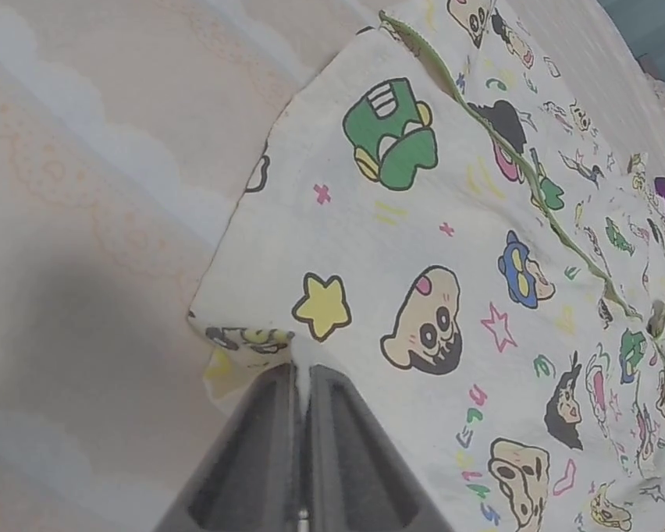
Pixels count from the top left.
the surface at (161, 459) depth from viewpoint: 99mm.
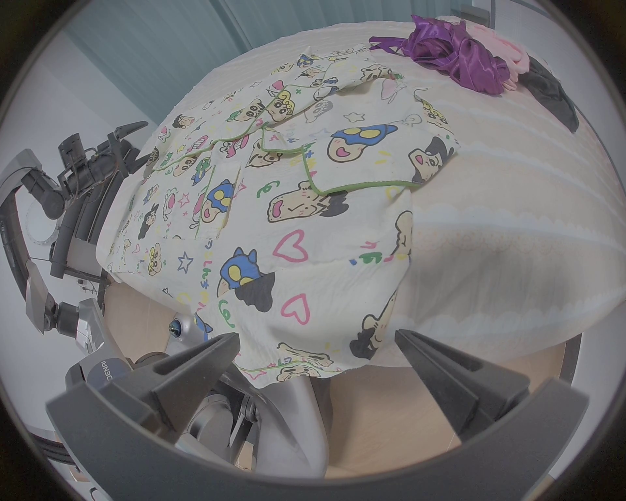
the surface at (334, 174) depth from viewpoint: 116mm.
